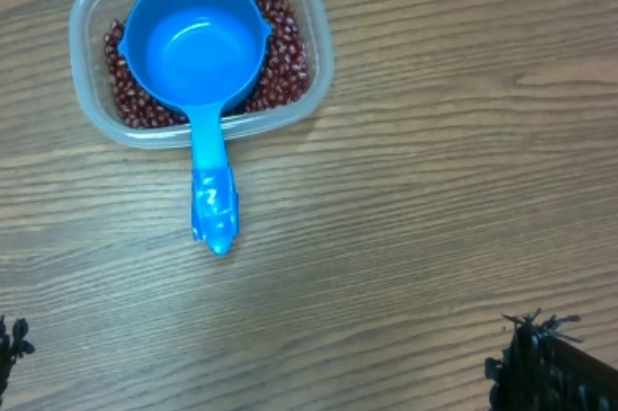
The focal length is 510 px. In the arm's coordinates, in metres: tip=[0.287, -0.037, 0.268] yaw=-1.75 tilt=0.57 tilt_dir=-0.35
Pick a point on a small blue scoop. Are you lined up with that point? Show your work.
Small blue scoop: at (193, 43)
Going straight down, the gripper lands at: (221, 260)
Gap right in the picture ~ -0.023 m
Gap up in the picture ~ 0.152 m
Picture right, in the arm's axes = (cos(yaw), sin(yaw)) = (cos(-1.75), sin(-1.75)) = (-0.178, -0.984)
Picture up, in the arm's axes = (-sin(yaw), cos(yaw)) = (0.984, -0.178)
Move = gap right * picture right + gap up * picture up = -0.023 * (-0.178, -0.984) + 0.152 * (0.984, -0.178) = (0.154, -0.004) m
Target = tip + move = (0.287, -0.037) + (0.154, -0.004) = (0.441, -0.041) m
Length of the move = sqrt(0.154**2 + (-0.004)**2) = 0.154 m
Lined up (within 0.02 m)? 0.154 >= 0.02, so no
